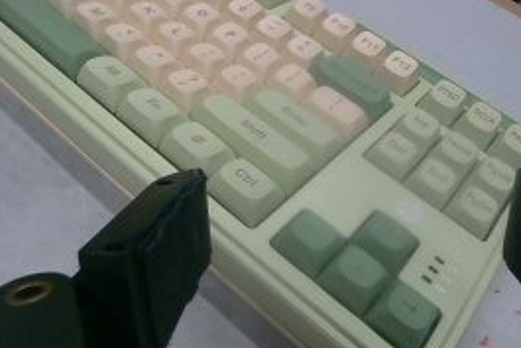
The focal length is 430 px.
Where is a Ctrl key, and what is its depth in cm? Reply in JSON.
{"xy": [246, 193], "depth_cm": 14.1}
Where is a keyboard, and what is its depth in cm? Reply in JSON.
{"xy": [193, 67], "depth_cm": 17.9}
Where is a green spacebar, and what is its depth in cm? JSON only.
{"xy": [54, 36], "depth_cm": 16.7}
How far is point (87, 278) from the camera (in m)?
0.067
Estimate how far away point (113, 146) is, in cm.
15.1
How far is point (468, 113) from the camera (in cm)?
19.2
